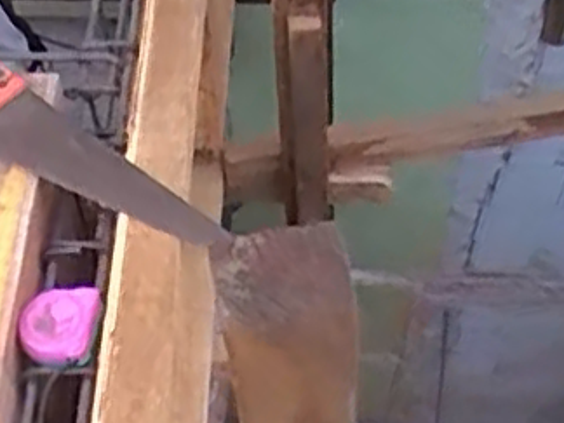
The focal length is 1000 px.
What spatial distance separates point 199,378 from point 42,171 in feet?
1.27

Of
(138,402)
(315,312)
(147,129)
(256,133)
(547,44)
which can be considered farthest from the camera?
(547,44)

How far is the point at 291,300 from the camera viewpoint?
1.596 feet

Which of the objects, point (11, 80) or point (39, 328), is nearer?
point (39, 328)

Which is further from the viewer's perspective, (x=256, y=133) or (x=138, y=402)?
(x=256, y=133)

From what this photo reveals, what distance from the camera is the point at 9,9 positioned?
69.27 inches

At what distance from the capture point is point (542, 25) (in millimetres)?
2227

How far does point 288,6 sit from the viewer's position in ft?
3.93

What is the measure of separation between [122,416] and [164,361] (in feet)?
0.23

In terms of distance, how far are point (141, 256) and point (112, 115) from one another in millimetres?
311

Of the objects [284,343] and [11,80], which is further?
[11,80]

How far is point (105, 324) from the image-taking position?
96.6cm

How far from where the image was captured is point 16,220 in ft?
3.37

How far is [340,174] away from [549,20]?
2.962ft

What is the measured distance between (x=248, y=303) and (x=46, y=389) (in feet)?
1.86

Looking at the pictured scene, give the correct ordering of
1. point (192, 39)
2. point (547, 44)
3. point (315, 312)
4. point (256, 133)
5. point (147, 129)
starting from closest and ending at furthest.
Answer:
point (315, 312) < point (147, 129) < point (192, 39) < point (256, 133) < point (547, 44)

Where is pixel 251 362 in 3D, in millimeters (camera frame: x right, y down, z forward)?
(-16, 78, 514)

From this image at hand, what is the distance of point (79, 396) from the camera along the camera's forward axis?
1.01 meters

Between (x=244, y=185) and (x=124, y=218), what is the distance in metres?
0.49

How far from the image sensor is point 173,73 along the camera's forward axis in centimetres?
117.7

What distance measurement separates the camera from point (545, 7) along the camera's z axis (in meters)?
2.22

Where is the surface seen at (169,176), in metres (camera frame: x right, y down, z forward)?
(-0.119, -0.037, 1.065)

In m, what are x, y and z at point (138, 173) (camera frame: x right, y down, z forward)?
(-0.151, -0.040, 1.059)
